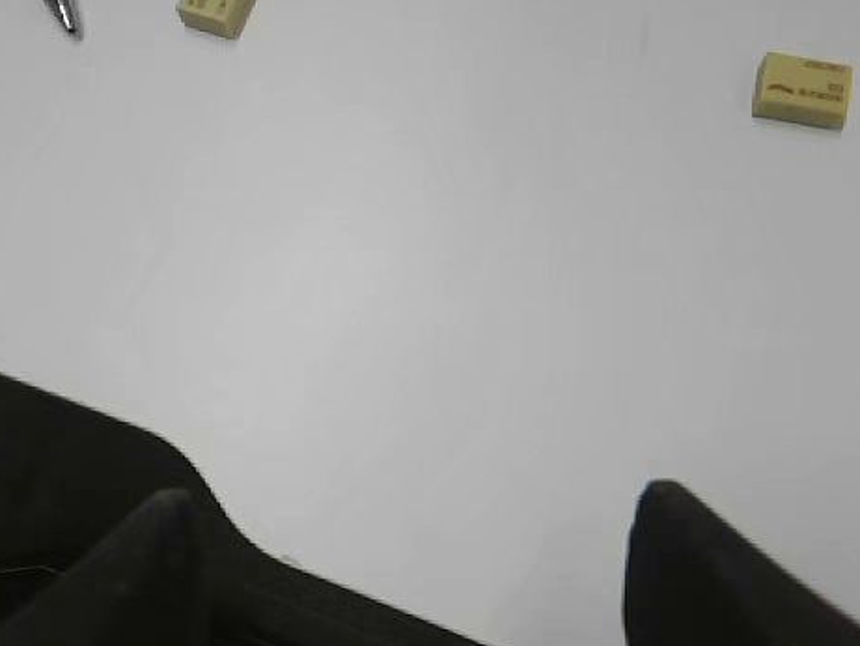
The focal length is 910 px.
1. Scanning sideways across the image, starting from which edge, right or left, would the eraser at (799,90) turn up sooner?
right
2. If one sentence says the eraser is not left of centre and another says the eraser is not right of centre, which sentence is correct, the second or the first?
the first
